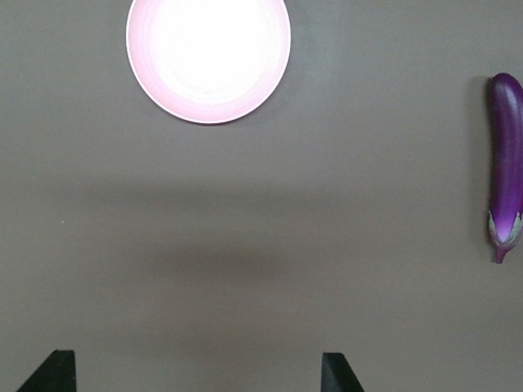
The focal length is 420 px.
**how much up/down does the arm need to go, in the gripper frame, to face the pink plate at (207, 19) straight on**
0.253 m up

**What forward distance along the tool axis separates the fingertips from the pink plate?**
0.367 m

